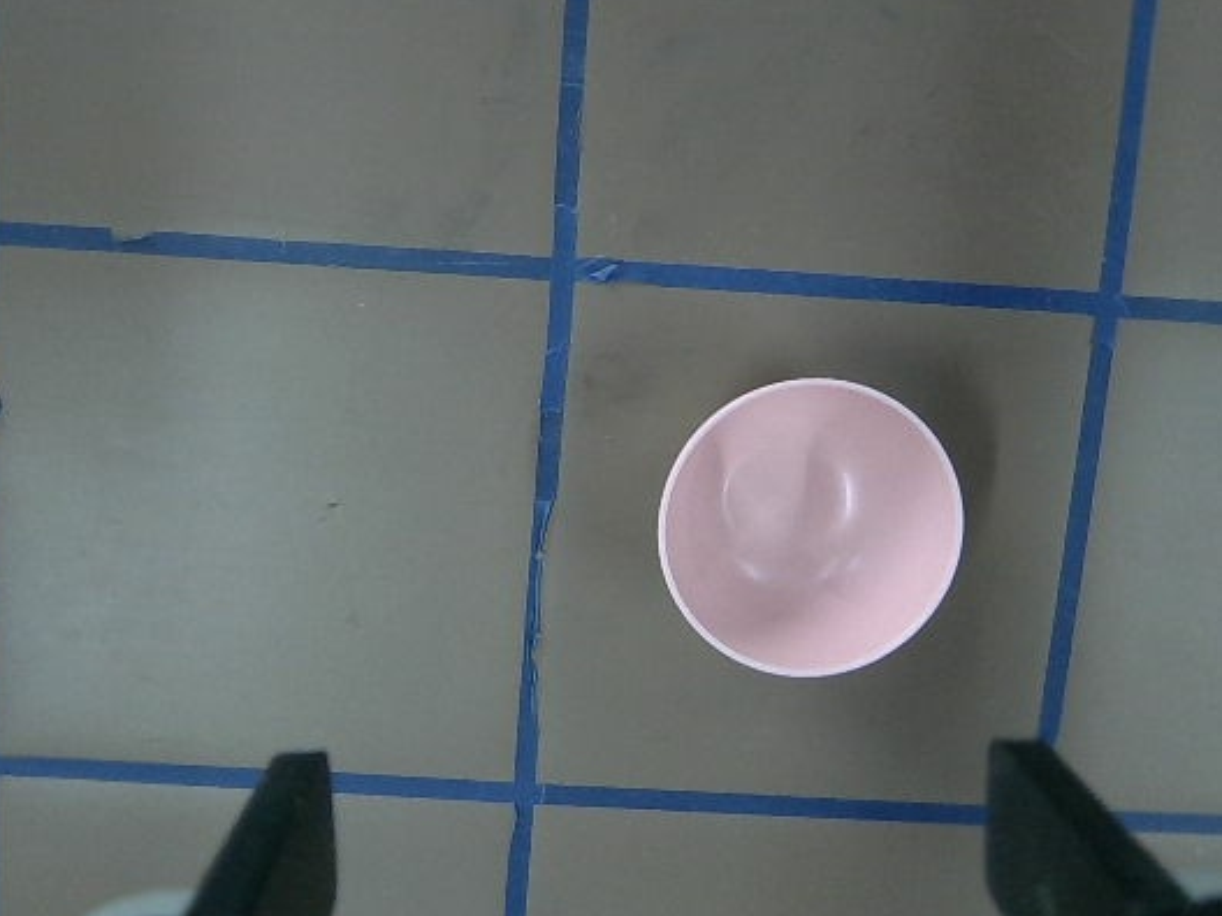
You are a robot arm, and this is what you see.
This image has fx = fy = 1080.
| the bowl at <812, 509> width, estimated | 118 mm |
